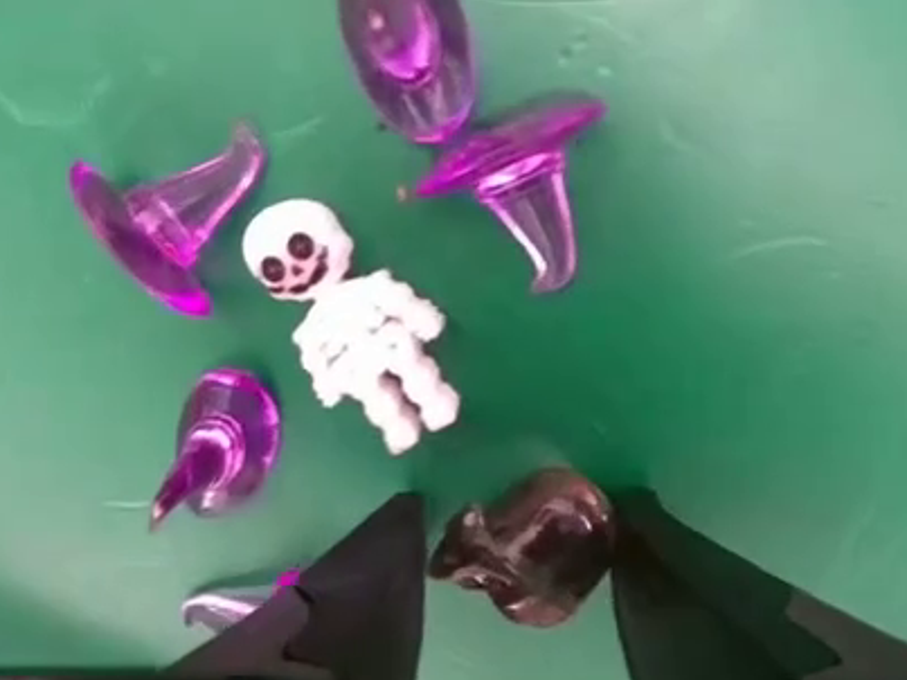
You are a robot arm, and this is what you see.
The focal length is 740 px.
Question: Given the little white skeleton and the black trinket, which one is farther from the end-effector's fingertips?
Answer: little white skeleton

Question: With respect to the picture, does the little white skeleton head down or up to reach the purple hats?
Answer: up

Question: In terms of the image's left and right, which way does the purple hats go to reach the little white skeleton?
Answer: left

